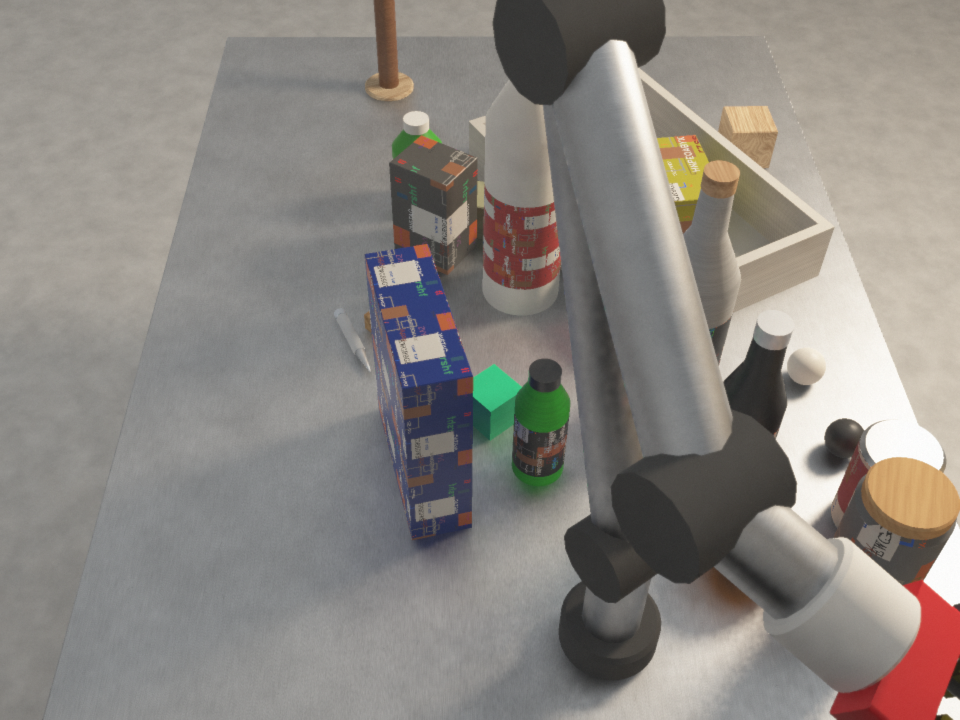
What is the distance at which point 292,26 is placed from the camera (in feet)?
10.564

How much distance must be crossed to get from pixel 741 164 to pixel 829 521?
0.474m

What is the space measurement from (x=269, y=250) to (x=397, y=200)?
17.8 centimetres

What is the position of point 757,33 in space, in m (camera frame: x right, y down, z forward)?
(0.849, -0.999, 3.222)

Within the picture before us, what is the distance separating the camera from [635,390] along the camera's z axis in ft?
1.802

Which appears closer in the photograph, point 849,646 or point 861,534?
point 849,646

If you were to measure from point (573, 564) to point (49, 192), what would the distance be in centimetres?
224.3

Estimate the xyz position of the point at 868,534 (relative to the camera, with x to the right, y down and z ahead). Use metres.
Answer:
(0.313, 0.141, 0.849)

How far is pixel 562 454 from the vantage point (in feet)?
3.320

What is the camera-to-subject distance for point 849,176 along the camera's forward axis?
273.6 cm

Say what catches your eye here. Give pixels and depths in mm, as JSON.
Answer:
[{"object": "box", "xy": [435, 201], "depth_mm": 1166}, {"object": "jar", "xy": [902, 516], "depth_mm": 828}]

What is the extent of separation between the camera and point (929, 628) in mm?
552

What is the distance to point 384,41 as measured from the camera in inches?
56.50

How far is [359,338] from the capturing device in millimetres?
1151

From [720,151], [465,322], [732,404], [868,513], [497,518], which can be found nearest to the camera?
[868,513]

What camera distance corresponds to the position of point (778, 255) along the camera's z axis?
116.7 centimetres

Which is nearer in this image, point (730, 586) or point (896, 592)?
point (896, 592)

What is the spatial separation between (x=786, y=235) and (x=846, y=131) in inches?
71.24
